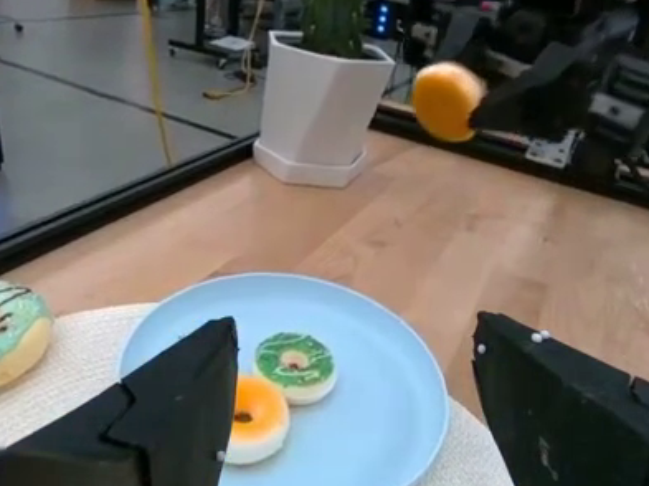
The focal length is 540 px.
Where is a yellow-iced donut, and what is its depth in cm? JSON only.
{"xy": [258, 422], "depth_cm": 27.5}
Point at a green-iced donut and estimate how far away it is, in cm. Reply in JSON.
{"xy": [291, 359], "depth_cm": 32.0}
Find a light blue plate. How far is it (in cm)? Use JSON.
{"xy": [365, 437], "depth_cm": 29.6}
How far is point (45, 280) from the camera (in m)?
0.386
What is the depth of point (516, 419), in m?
0.087
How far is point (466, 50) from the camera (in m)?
0.354
